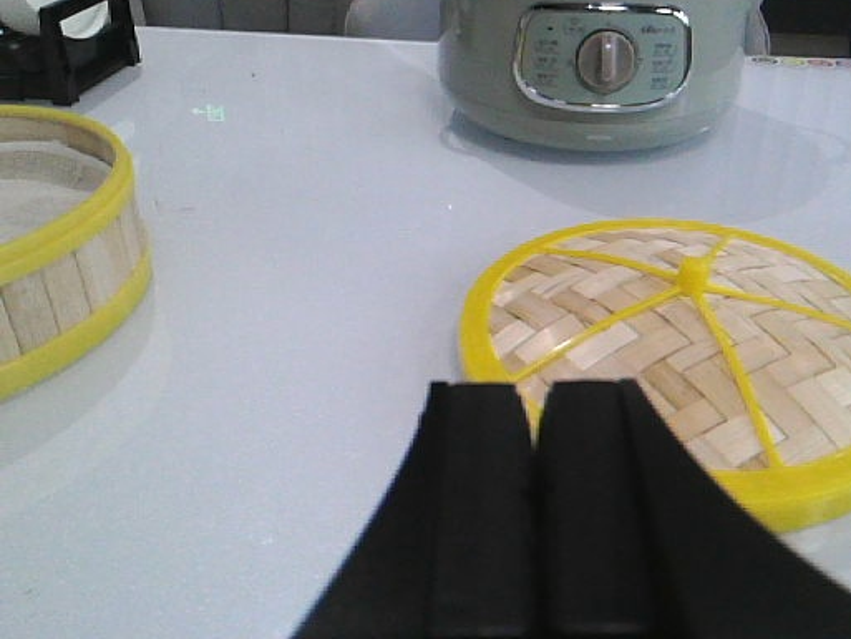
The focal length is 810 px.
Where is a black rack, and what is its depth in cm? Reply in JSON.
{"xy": [53, 67], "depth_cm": 65.4}
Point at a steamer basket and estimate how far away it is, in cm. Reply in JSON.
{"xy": [75, 256], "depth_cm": 37.7}
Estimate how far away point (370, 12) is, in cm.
92.3
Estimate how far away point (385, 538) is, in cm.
8.2
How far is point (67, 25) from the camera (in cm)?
67.7
